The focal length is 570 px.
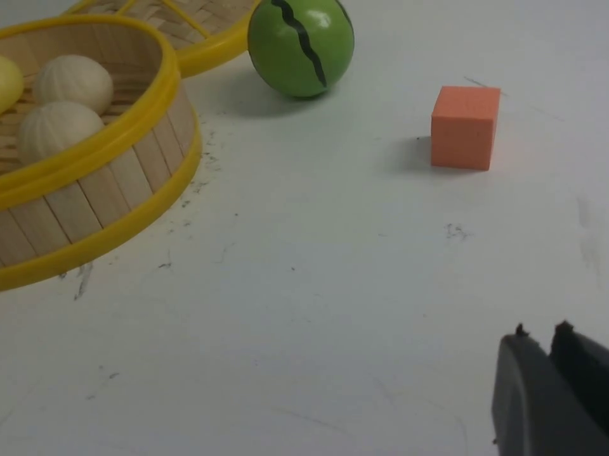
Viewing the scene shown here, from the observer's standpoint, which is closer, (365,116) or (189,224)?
(189,224)

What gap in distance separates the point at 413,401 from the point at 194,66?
33.5 cm

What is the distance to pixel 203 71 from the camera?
0.47 meters

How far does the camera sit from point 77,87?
365 mm

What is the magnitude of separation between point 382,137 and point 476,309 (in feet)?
0.48

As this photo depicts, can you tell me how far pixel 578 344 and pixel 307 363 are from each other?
17.2 centimetres

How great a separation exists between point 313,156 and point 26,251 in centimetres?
17.7

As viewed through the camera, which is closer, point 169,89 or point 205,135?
point 169,89

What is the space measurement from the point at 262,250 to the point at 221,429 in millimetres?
104

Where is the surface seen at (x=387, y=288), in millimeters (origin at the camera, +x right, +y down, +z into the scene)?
(41, 30, 284)

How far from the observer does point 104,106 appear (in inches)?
15.20

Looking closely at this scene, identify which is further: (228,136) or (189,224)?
(228,136)

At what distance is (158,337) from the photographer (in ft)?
0.94

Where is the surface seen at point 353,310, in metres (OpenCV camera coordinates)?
(0.024, 0.040, 0.277)

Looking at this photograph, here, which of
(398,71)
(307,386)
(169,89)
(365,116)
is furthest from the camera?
(398,71)

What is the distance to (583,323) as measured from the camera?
25.1cm

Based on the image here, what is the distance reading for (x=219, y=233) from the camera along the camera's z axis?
334 mm

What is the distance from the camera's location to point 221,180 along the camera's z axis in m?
0.37

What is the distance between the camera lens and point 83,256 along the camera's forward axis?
0.33 meters

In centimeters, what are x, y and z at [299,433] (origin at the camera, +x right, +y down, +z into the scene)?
(-0.2, 8.5, 23.7)

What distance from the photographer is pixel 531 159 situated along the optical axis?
1.100 ft

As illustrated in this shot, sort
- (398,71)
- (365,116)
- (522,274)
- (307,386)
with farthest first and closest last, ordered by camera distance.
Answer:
(398,71) > (365,116) > (522,274) > (307,386)

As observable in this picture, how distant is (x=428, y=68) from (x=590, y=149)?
0.461 ft
